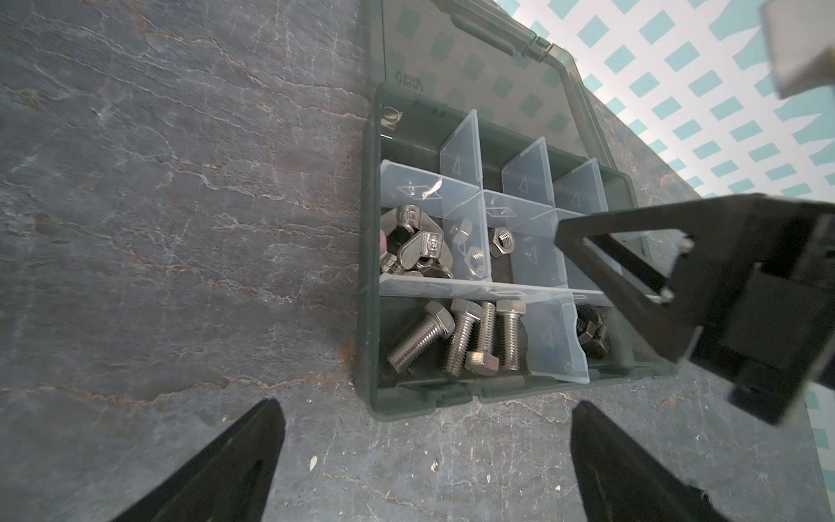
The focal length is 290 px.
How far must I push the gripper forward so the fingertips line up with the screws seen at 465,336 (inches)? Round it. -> roughly 4 in
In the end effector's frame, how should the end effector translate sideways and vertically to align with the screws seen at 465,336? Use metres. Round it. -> right: 0.03 m; down: 0.06 m
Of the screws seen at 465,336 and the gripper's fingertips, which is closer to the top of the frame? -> the screws seen at 465,336
